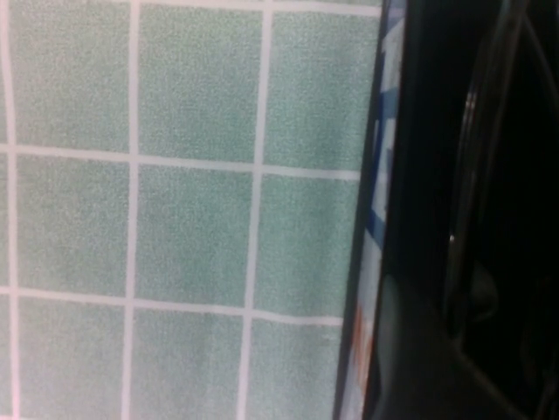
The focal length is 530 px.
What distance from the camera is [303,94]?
0.526 feet

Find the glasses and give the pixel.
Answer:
(476, 166)

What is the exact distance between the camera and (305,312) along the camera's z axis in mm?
173

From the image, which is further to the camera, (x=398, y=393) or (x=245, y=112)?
(x=245, y=112)

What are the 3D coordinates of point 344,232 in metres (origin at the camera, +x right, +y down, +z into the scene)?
(0.021, 0.004, 0.167)

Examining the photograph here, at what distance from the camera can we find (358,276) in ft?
0.554

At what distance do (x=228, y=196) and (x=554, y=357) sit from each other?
0.100 meters

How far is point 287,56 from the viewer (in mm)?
159

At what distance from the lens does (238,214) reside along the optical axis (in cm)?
16.8

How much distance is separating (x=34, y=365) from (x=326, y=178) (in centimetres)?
11.7

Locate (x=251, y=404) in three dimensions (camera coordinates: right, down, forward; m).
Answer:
(-0.009, 0.062, 0.180)

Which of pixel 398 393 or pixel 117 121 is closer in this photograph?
pixel 398 393

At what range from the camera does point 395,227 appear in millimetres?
126

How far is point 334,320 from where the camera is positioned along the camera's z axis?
0.565 ft

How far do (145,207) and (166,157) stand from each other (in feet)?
0.058

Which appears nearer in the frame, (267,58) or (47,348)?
(267,58)

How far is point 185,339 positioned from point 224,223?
42 millimetres

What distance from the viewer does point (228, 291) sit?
17.3 cm
